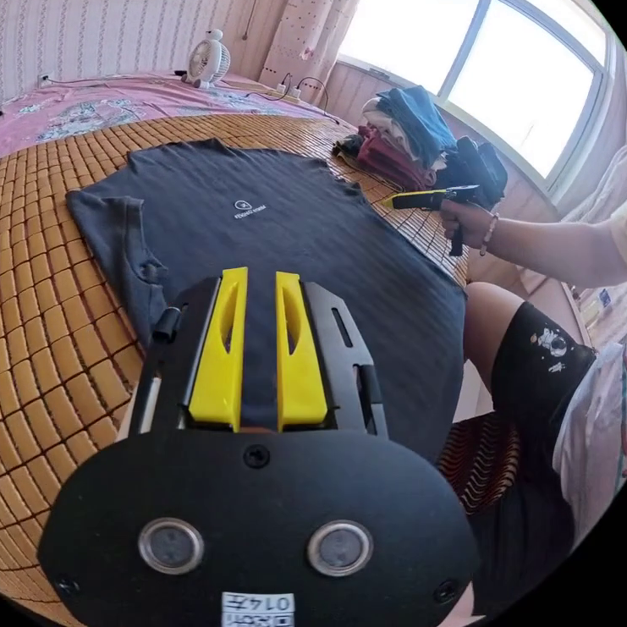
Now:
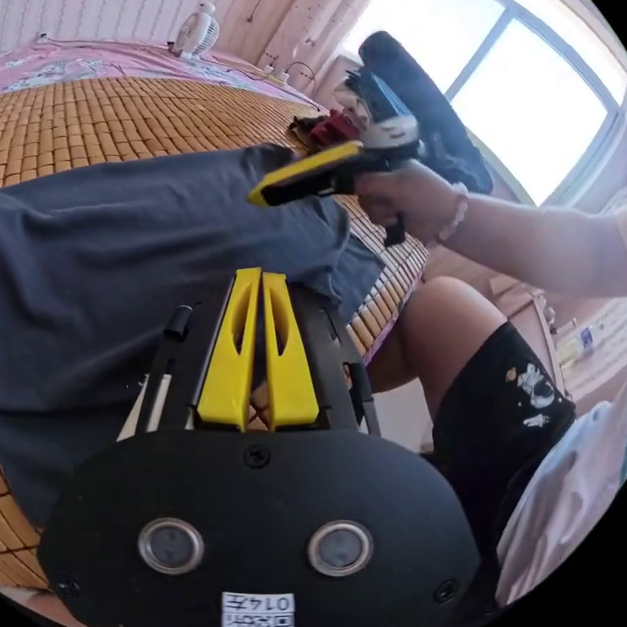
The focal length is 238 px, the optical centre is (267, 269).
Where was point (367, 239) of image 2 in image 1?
[428, 250]
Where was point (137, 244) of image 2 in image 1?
hidden
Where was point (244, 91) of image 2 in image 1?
[276, 117]
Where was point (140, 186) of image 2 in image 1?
[276, 239]
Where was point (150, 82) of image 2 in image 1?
[197, 121]
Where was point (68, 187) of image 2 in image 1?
[216, 248]
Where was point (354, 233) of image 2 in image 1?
[420, 248]
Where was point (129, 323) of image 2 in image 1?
hidden
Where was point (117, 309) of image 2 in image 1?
hidden
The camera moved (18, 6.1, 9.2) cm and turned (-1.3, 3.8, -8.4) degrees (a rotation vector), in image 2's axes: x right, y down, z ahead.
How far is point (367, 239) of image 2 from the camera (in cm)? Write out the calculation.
In image 1: (428, 250)
Lens distortion: too large to triangulate
Depth ≈ 47.8 cm
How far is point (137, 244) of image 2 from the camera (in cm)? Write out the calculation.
In image 1: hidden, so can't triangulate
Depth ≈ 24.6 cm
